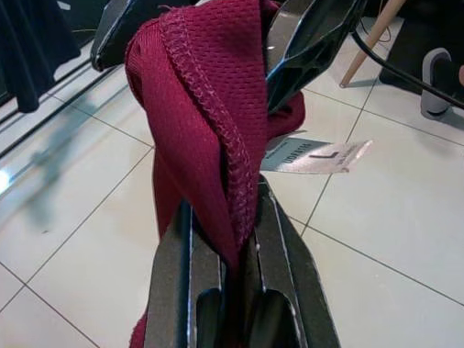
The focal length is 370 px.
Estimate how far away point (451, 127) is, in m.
1.304
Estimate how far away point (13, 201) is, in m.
1.104
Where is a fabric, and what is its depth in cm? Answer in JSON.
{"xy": [193, 61], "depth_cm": 8.0}
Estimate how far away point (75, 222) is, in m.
1.061
